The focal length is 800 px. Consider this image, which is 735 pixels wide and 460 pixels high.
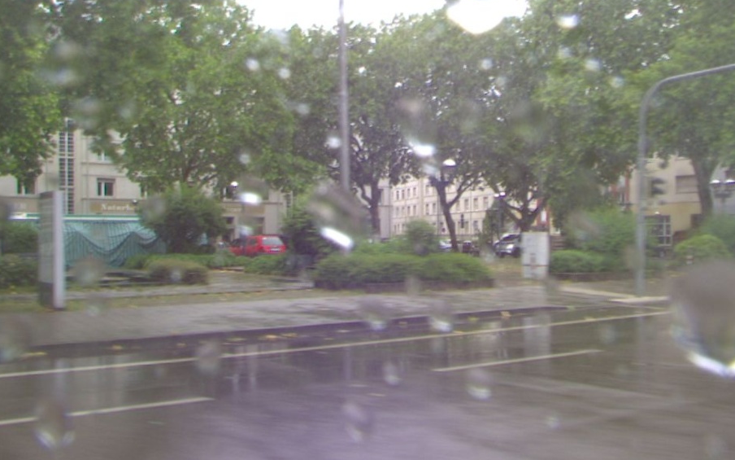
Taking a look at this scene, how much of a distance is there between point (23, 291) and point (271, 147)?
88.3 feet

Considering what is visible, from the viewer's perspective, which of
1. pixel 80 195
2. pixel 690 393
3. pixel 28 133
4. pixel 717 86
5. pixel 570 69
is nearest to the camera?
pixel 690 393

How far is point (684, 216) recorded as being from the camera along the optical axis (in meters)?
69.4

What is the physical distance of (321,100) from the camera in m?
52.2

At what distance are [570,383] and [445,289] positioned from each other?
46.0ft

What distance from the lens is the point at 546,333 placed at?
26649 mm

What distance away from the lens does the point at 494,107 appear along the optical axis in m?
66.8

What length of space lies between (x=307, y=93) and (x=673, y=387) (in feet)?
188

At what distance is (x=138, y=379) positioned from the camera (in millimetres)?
9346

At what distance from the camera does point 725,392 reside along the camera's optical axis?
8111 mm

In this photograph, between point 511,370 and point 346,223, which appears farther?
point 346,223

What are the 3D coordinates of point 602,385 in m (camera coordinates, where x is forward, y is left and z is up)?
(8.73, -2.58, -1.64)

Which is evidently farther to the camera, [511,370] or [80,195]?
[80,195]

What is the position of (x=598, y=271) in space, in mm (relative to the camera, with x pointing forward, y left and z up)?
(26852, -7805, -1346)

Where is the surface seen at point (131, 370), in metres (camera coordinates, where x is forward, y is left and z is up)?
(10.46, 3.10, -1.76)

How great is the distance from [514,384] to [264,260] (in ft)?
78.6

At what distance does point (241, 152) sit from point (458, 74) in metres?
17.8

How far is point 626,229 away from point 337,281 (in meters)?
11.0

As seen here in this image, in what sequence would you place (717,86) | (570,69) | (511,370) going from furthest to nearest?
(570,69)
(717,86)
(511,370)

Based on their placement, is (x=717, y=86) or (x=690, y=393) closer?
(x=690, y=393)

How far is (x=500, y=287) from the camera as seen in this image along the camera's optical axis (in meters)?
24.3

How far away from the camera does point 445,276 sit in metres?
22.9

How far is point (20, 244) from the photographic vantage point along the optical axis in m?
33.5
